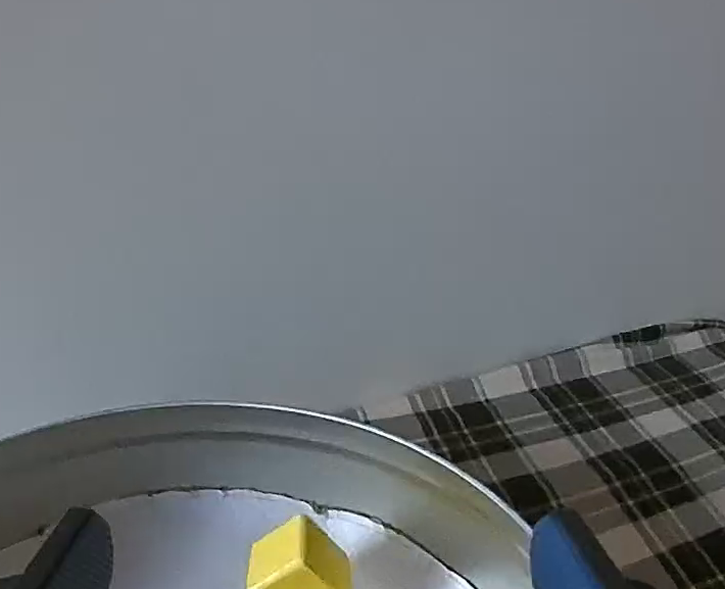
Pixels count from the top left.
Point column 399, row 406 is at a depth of 34.3 cm.
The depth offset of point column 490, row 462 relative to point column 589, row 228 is -5.2 cm.
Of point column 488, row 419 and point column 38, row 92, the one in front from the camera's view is point column 38, row 92.
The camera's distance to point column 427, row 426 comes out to 32.4 cm.
